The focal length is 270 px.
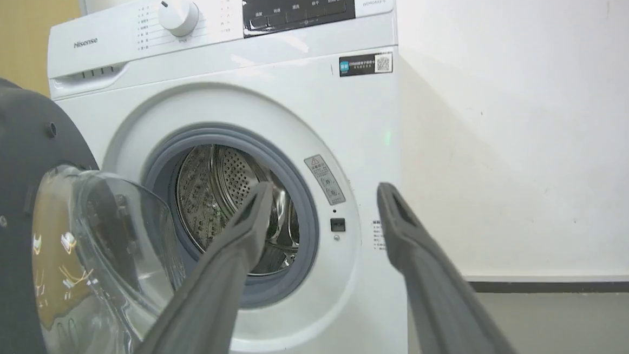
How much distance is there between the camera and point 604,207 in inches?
29.00

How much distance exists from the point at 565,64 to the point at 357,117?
72.5cm

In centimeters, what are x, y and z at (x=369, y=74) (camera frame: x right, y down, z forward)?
(6.9, -12.8, 33.2)

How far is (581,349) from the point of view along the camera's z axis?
0.634 metres

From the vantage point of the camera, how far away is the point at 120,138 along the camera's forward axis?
1.537 ft

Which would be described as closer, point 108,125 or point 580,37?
point 108,125

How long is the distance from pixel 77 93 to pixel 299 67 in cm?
41.7

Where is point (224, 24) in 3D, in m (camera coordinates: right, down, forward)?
(-0.130, -0.220, 0.380)

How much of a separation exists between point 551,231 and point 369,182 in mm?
801

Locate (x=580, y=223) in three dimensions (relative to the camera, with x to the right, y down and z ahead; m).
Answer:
(0.809, 0.143, 0.763)

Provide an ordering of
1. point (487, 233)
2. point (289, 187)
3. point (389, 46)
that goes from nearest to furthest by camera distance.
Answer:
point (389, 46) < point (289, 187) < point (487, 233)

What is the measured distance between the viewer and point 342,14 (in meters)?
0.334

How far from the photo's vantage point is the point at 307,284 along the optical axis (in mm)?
456

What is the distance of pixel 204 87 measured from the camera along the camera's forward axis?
0.409 metres

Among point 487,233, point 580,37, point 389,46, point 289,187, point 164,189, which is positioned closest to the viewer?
point 389,46

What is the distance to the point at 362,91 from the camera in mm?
338

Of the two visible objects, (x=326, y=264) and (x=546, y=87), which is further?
(x=546, y=87)

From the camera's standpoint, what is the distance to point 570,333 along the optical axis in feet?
2.247

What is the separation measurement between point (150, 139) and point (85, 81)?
0.523 feet

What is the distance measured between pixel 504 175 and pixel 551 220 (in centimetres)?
21.0

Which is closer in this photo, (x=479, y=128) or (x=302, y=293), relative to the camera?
(x=302, y=293)

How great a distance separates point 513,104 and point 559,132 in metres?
0.155

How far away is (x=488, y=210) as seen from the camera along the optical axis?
31.93 inches
